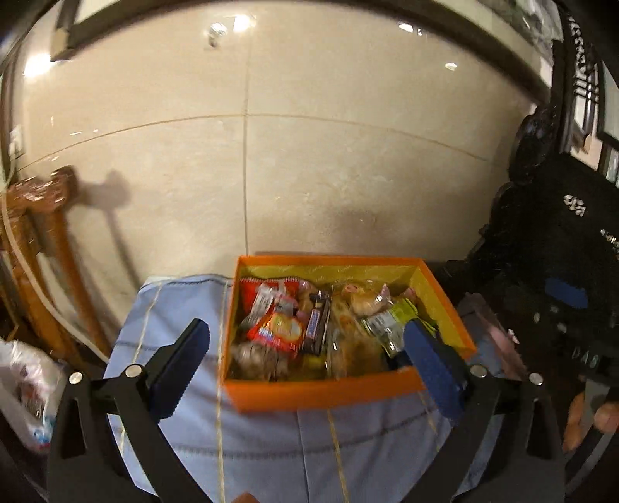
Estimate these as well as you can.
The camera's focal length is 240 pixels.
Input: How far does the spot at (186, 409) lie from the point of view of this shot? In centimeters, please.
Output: 25.7 centimeters
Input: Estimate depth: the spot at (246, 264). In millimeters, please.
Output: 370 millimeters
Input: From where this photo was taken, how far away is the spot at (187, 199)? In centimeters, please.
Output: 36.3 centimeters
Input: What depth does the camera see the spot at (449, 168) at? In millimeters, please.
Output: 356 millimeters
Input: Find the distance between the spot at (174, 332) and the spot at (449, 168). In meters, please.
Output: 0.569 meters
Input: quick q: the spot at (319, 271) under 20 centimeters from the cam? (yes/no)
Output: No
